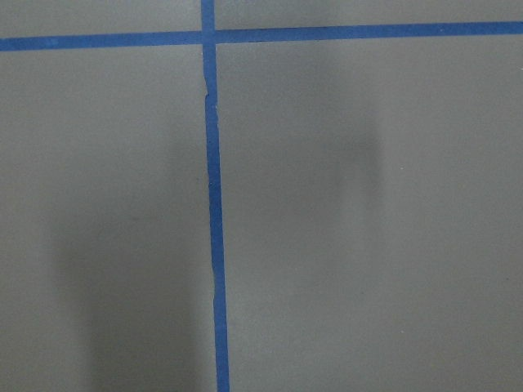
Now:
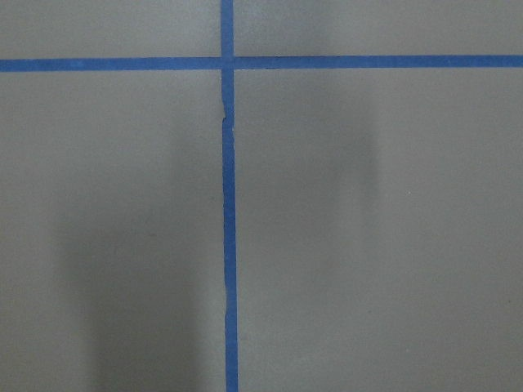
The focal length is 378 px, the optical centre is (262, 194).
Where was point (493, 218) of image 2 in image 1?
[491, 193]
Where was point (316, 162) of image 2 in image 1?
[305, 139]
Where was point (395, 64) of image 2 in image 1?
[384, 34]
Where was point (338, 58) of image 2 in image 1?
[325, 29]
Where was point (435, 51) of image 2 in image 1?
[426, 20]
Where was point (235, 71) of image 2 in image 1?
[217, 45]
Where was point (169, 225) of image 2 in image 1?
[152, 209]
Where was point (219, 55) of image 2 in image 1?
[199, 28]
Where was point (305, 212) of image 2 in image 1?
[294, 192]
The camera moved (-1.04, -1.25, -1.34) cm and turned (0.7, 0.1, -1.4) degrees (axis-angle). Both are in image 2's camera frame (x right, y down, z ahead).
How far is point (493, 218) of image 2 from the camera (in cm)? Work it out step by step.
Match in image 1: (491, 193)
Lens distortion: small
Without the rotation = (491, 193) rotated by (-0.7, -0.1, 1.4) degrees = (490, 203)
Disparity in y = 203 - 218 = -15 px
Pixels from centre = 203 - 194 = 9 px
Depth = (focal length * move down - pixels from centre * move ahead) / disparity = (378 * (-1.25) - 9 * (-1.34)) / (-15) = (-472.5 - (-12.06)) / (-15) = -460.44 / (-15) = 30.7 cm
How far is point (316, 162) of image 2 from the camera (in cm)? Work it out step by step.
Match in image 1: (305, 139)
Lens distortion: small
Without the rotation = (305, 139) rotated by (-0.7, -0.1, 1.4) degrees = (306, 145)
Disparity in y = 145 - 162 = -17 px
Pixels from centre = 145 - 194 = -49 px
Depth = (focal length * move down - pixels from centre * move ahead) / disparity = (378 * (-1.25) - (-49) * (-1.34)) / (-17) = (-472.5 - 65.66) / (-17) = -538.16 / (-17) = 31.7 cm
